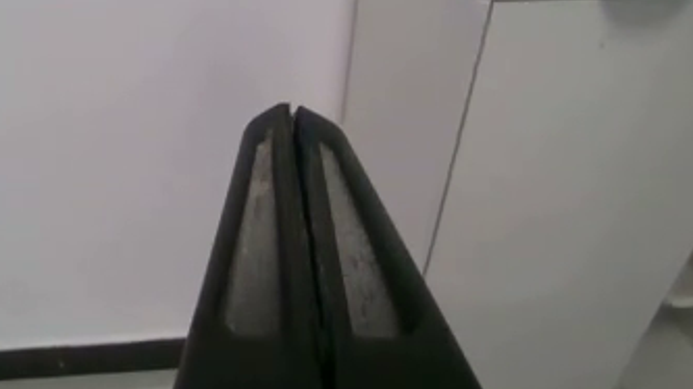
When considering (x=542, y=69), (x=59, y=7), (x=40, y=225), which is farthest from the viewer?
(x=40, y=225)

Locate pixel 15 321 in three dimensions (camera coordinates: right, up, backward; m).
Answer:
(-0.479, -0.186, -0.925)

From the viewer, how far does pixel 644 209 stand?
0.610 m

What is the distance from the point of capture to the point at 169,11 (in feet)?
2.263

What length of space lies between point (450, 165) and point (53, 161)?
497 mm

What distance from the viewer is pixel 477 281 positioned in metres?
0.620

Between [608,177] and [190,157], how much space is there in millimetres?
465

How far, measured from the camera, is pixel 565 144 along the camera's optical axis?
0.531 metres

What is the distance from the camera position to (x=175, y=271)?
36.72 inches

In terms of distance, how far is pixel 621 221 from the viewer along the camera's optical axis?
614mm

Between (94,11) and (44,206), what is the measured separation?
278 mm

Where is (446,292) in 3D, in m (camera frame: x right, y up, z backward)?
(0.083, -0.085, -0.620)

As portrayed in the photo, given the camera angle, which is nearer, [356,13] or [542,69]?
[542,69]

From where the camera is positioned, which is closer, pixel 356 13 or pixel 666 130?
pixel 666 130

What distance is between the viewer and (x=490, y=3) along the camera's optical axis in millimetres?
433

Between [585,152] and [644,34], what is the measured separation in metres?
0.101

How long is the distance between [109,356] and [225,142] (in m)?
0.426

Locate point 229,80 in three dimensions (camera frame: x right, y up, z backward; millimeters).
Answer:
(-135, 131, -759)

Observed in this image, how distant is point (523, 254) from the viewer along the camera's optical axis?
0.611 metres

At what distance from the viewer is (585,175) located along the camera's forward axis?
0.562 m

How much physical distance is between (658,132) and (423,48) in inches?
7.30

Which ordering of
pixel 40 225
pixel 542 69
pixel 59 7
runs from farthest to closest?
pixel 40 225
pixel 59 7
pixel 542 69
